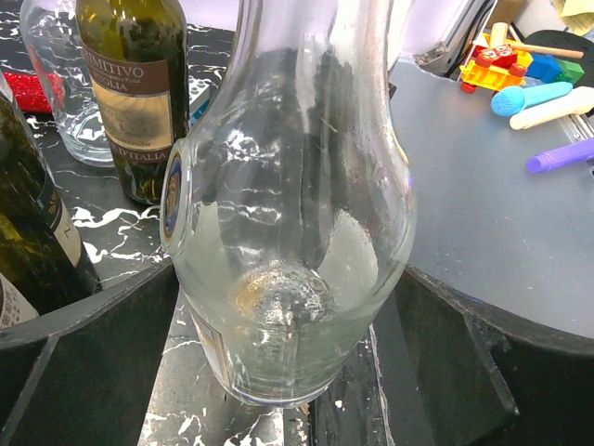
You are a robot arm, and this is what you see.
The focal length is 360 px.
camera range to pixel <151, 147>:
31 cm
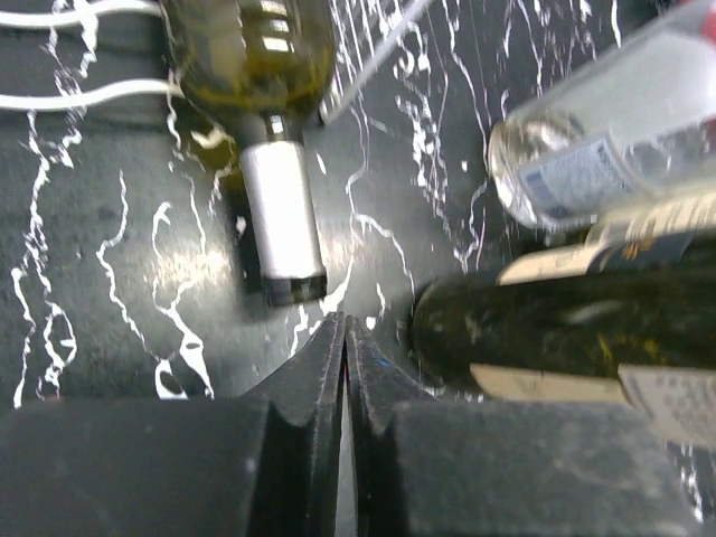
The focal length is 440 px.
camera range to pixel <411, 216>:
27 cm
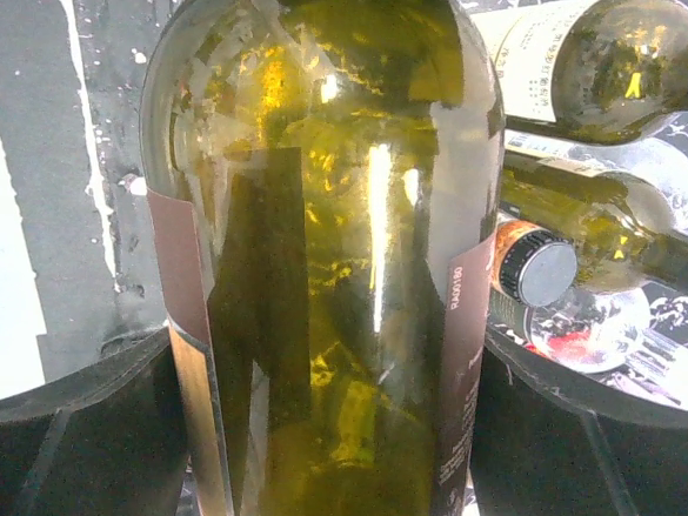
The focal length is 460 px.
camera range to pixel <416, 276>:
8 cm
